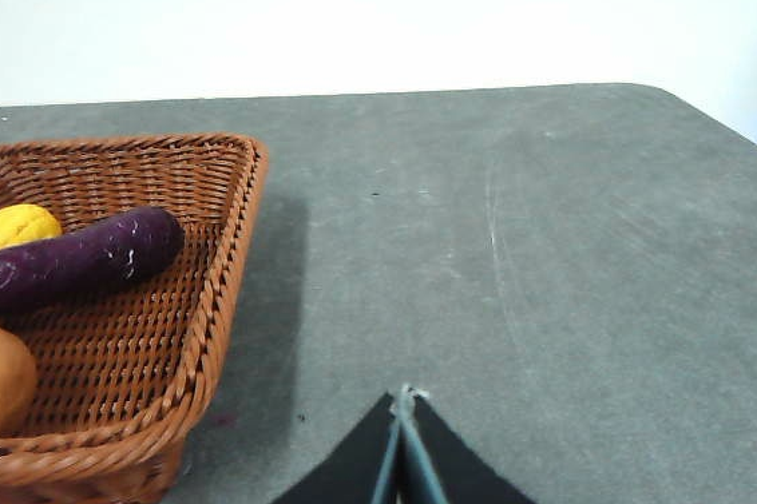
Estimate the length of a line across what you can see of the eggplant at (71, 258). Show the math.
True size ≈ 3.0 cm
Opposite edges: (64, 234), (82, 292)
Size in the image = √((82 − 64)² + (292 − 234)²) = 61 px
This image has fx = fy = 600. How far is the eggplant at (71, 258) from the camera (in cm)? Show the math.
Depth = focal length × true size / size in the image = 600 × 3.0 / 61 = 29.5 cm
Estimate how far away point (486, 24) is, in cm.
66.6
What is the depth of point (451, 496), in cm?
8.5
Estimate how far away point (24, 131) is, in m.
0.605
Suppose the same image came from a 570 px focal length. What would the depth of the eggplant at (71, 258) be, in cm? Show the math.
Depth = focal length × true size / size in the image = 570 × 3.0 / 61 = 28.0 cm
